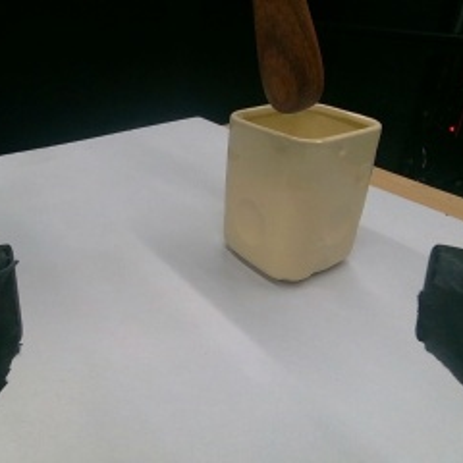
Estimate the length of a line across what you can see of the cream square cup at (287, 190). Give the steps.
Actual size ≈ 9.6 cm
Edges: (226, 186), (365, 197)
Size in pixels = √((365 − 226)² + (197 − 186)²) = 139 px
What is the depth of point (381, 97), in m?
1.581
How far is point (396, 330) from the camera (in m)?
0.264
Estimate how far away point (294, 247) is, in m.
0.284
